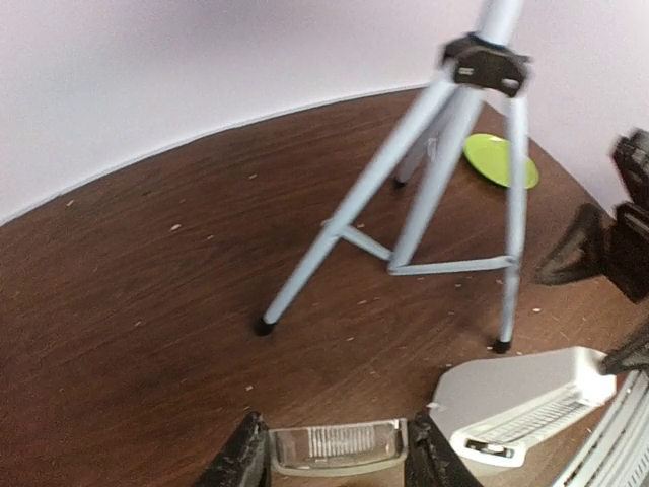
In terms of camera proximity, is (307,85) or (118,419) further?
(307,85)

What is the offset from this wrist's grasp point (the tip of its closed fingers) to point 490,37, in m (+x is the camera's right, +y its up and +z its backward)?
(0.095, 0.186, -0.073)

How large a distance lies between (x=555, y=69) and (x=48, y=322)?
104.3 cm

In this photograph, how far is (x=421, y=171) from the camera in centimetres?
54.1

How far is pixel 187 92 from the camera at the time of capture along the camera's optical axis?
1.585ft

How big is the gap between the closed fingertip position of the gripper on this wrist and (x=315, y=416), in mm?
250

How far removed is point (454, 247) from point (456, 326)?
0.395 feet

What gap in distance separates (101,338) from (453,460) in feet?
1.320

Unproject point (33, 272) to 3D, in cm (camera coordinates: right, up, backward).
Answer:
(-42.9, -2.6, -36.1)

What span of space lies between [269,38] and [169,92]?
0.187m

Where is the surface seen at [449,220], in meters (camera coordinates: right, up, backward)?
(0.172, 0.049, -0.483)

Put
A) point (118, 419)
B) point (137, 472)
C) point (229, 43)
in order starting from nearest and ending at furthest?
1. point (137, 472)
2. point (118, 419)
3. point (229, 43)

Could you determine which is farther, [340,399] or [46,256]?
[46,256]

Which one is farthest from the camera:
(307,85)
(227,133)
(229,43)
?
(307,85)

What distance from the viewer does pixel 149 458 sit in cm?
26.8

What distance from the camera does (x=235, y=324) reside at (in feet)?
1.194

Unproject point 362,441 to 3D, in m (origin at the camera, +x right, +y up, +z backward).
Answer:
(0.007, -0.048, -0.078)

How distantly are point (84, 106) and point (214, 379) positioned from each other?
444mm

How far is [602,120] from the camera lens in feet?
1.776

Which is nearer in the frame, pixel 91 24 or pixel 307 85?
pixel 91 24

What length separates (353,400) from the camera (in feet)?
1.085

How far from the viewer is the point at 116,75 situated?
392mm

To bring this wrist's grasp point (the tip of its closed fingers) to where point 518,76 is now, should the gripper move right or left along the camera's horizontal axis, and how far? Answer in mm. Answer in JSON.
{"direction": "right", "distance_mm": 116}

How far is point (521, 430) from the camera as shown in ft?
0.688

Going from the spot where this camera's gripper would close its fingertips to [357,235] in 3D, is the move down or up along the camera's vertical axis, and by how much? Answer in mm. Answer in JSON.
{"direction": "up", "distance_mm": 70}

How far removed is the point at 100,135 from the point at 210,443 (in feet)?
1.583

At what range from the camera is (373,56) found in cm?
62.2
